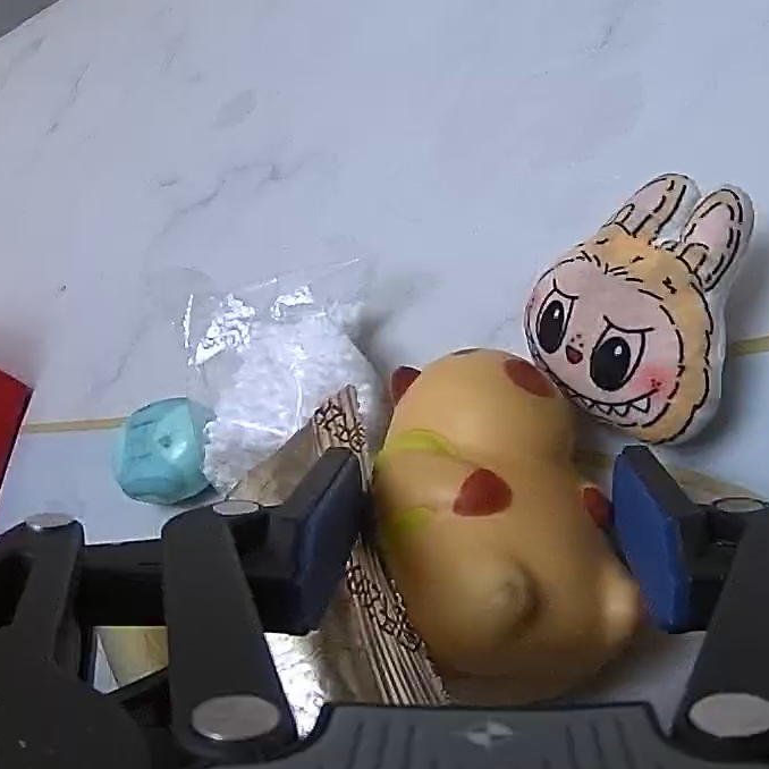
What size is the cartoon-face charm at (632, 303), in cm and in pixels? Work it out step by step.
Physical span ≈ 5.5 cm
Edges: (608, 425), (657, 179)
Span in pixels = √((657 - 608)² + (425 - 179)²) = 251 px
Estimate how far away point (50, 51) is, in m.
0.467
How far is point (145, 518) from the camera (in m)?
0.240
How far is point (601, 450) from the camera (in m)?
0.183
